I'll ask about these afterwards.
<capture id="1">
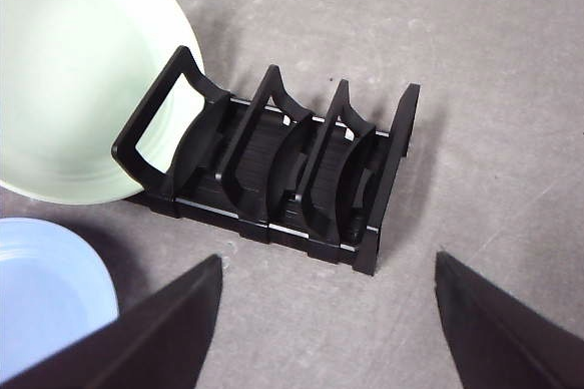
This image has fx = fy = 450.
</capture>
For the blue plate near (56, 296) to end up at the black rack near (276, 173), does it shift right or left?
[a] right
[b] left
[a] right
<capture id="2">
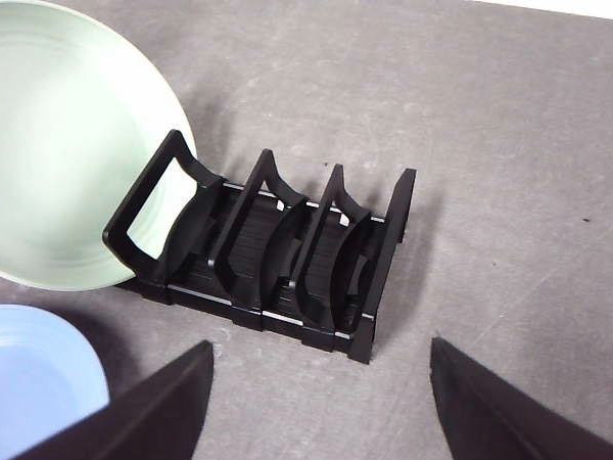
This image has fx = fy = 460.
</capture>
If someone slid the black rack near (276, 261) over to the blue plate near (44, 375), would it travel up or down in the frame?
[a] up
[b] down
[b] down
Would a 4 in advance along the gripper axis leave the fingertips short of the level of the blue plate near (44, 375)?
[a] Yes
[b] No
[a] Yes
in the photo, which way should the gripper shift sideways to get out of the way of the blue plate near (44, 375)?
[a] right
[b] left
[a] right
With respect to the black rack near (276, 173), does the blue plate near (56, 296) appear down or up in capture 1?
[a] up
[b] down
[b] down
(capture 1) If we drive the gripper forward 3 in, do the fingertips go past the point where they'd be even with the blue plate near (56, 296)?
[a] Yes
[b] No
[b] No
